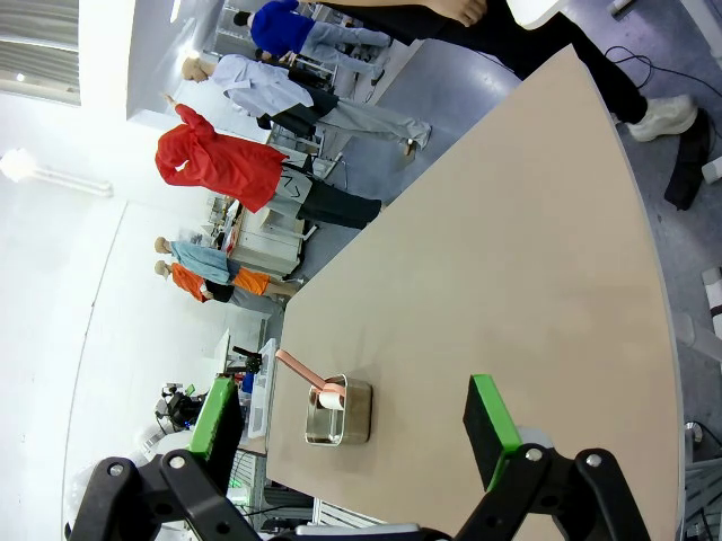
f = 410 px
Query: Which is at less depth: the table seen at 496,258 or point 524,337?
Result: Point 524,337.
Query: Pick the nearer of point 265,417 and point 29,231.
Result: Point 265,417.
Query: Identify whichever of point 348,283 and point 76,29 lies farther from the camera.
Result: Point 76,29.
